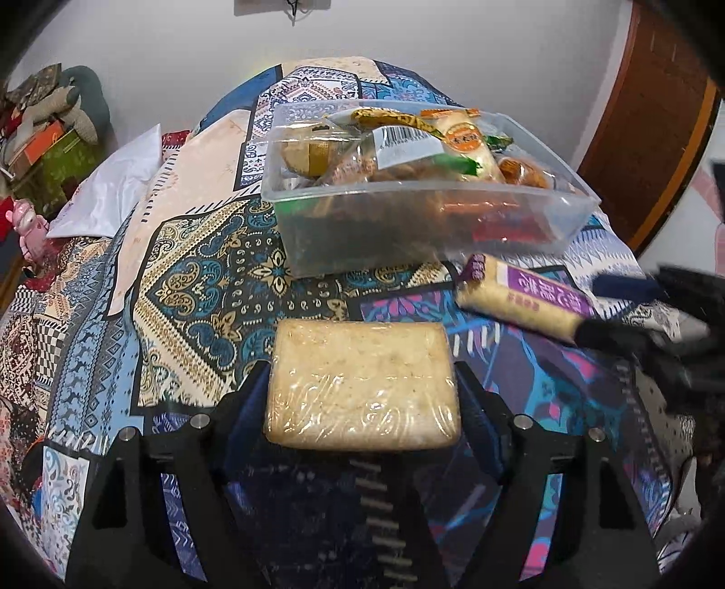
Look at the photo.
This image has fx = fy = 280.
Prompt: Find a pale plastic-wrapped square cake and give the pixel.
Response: <362, 385>

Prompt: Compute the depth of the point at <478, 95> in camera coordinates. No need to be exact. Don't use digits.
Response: One hundred fourteen centimetres.

